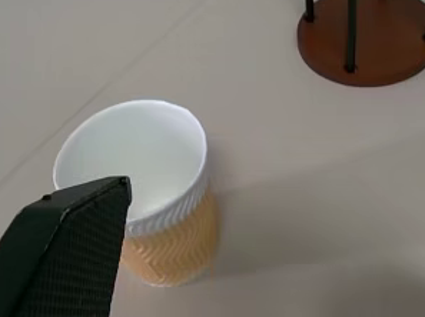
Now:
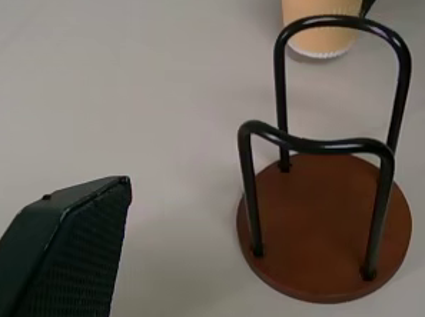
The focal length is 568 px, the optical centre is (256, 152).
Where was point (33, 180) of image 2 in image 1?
[258, 91]
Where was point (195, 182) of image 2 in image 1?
[419, 123]
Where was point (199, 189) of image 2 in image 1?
[423, 130]
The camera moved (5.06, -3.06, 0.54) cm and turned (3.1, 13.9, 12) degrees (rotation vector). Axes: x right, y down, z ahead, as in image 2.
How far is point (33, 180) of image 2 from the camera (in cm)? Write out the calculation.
In image 1: (258, 91)
Lens distortion: small
With the camera's turn undone = (258, 91) rotated by (-3.1, -13.9, -12) degrees = (109, 136)
Shift in x = 109 - 33 = 76 px
Pixels from centre = 109 - 256 = -147 px
Depth = (focal length * move right - pixels from centre * move ahead) / shift = (568 * 5.06 - (-147) * 0.54) / 76 = (2874.08 - (-79.38)) / 76 = 2953.46 / 76 = 38.9 cm
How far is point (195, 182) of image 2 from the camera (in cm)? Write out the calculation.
In image 1: (419, 123)
Lens distortion: small
With the camera's turn undone = (419, 123) rotated by (-3.1, -13.9, -12) degrees = (272, 136)
Shift in x = 272 - 195 = 77 px
Pixels from centre = 272 - 256 = 16 px
Depth = (focal length * move right - pixels from centre * move ahead) / shift = (568 * 5.06 - 16 * 0.54) / 77 = (2874.08 - 8.64) / 77 = 2865.44 / 77 = 37.2 cm
